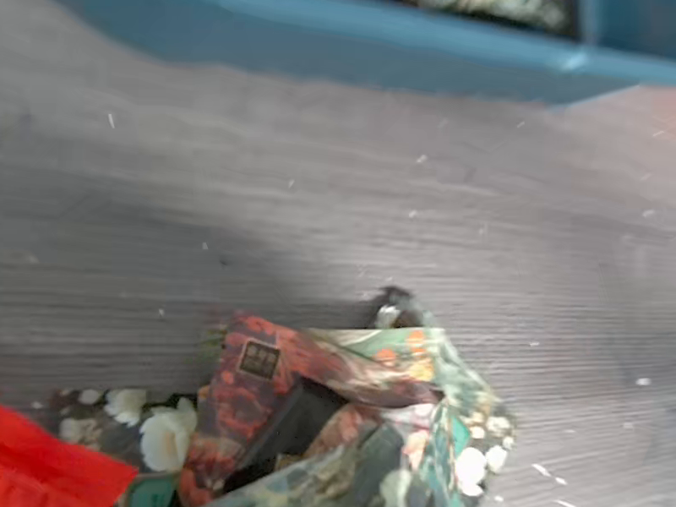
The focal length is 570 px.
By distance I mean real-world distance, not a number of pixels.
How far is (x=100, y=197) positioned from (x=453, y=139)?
0.12 m

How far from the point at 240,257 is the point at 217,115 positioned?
39 mm

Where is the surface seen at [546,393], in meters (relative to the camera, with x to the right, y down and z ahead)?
(0.090, 0.056, 0.228)

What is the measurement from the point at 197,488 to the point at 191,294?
1.99 inches

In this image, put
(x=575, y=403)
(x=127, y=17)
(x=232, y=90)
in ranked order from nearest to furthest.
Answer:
1. (x=127, y=17)
2. (x=232, y=90)
3. (x=575, y=403)

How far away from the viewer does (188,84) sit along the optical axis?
0.577 feet

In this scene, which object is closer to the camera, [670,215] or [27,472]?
[27,472]

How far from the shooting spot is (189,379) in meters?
0.16

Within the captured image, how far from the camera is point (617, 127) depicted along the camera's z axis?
26.9 cm

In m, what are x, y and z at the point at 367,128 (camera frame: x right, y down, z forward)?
(0.012, -0.039, 0.202)

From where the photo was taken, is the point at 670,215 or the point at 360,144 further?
the point at 670,215

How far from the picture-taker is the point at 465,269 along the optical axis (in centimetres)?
21.5

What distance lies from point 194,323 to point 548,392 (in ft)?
0.49

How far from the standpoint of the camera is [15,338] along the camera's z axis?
14.8 centimetres

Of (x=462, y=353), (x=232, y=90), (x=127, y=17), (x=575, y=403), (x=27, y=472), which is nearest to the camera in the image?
(x=27, y=472)

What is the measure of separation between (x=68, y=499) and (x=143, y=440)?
0.093 ft

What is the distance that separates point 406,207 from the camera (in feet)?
0.68

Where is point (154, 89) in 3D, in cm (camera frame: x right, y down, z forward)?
(-4.8, -4.0, 17.1)

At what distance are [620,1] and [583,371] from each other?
0.15 metres

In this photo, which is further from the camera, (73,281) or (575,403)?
(575,403)

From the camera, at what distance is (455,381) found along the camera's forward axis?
0.20 metres

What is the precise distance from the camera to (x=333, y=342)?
0.17 meters

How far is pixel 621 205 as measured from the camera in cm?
26.5
